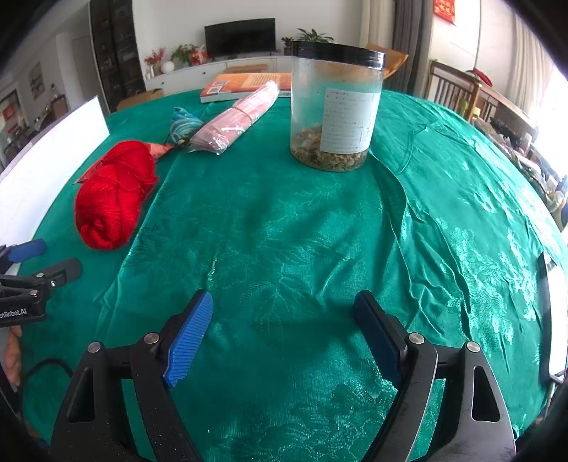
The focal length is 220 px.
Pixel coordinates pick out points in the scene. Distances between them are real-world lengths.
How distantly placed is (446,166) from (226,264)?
0.28 meters

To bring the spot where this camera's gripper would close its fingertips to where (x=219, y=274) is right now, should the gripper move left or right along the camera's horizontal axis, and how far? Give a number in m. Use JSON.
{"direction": "left", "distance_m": 0.039}

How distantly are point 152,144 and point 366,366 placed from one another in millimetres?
281

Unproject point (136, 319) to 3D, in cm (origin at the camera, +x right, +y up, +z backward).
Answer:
(-8.9, -5.2, -10.7)

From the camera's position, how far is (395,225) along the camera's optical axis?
149mm

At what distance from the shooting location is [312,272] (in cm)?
12.9

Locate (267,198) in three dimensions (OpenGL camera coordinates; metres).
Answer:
(-0.011, 0.028, -0.170)

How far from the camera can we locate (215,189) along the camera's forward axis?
0.18m

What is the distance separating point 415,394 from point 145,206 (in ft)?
0.72

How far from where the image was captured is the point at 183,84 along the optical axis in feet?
6.87

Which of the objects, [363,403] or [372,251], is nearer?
[363,403]

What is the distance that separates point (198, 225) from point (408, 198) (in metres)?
0.18

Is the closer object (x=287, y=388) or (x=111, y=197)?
(x=287, y=388)

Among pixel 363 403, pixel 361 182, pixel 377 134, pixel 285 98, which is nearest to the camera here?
pixel 363 403

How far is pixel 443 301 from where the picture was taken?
10.9 cm

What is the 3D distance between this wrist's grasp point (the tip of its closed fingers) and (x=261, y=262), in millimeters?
24

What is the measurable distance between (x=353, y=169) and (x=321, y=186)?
4.5 cm

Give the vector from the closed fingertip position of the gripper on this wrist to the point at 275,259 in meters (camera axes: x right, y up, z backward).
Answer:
(-0.004, 0.022, -0.006)

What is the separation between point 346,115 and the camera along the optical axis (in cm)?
14.9

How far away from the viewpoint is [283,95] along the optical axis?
1.119ft

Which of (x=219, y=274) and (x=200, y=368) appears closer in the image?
(x=200, y=368)

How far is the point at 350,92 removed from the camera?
0.438 ft

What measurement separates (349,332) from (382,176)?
14.6 cm

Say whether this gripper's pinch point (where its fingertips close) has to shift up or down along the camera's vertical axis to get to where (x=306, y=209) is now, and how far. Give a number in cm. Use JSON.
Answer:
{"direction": "up", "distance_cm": 5.5}

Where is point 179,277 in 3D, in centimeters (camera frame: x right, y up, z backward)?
(-6.4, -2.7, -12.7)

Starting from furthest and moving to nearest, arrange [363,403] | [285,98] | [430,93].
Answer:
[430,93]
[285,98]
[363,403]

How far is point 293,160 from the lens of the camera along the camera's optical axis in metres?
0.20
